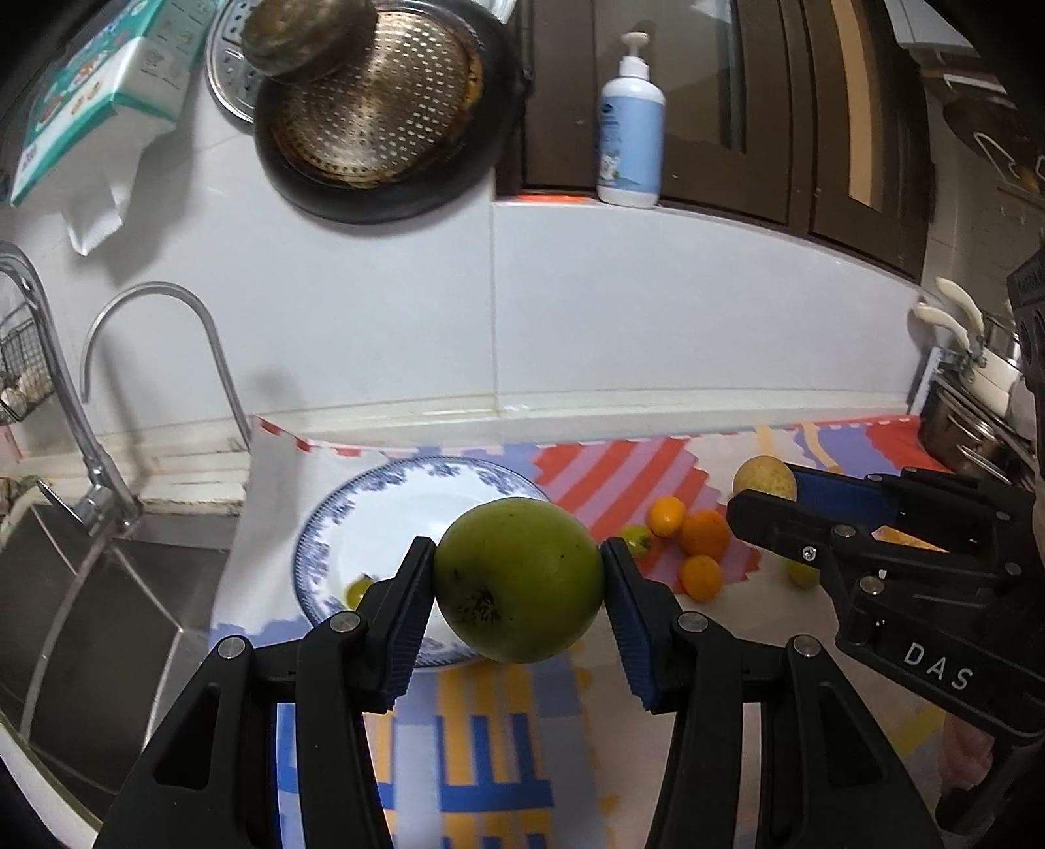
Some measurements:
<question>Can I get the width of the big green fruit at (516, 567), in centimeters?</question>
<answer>4.7</answer>
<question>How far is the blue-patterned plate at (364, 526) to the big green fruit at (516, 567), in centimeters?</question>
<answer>27.0</answer>
